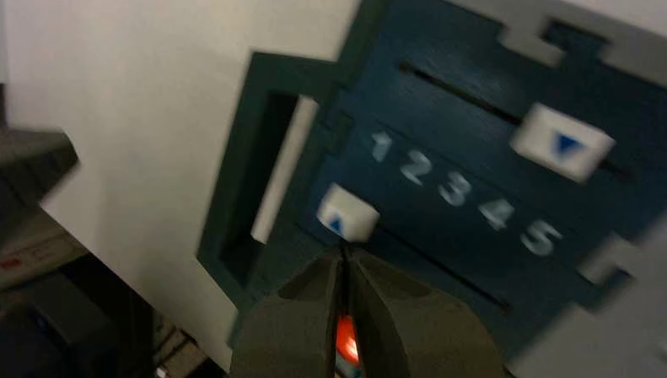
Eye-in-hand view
- Checking: how far is the bottom slider from my camera right now?
- 0.133m
- Between the spot at pixel (210,347) and the spot at pixel (331,169), what's the distance?
- 0.303m
